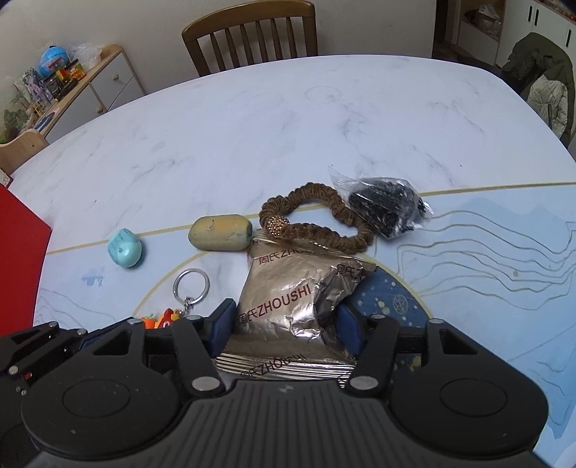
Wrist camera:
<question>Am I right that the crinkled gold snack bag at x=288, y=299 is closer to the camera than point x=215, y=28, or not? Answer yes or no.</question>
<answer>Yes</answer>
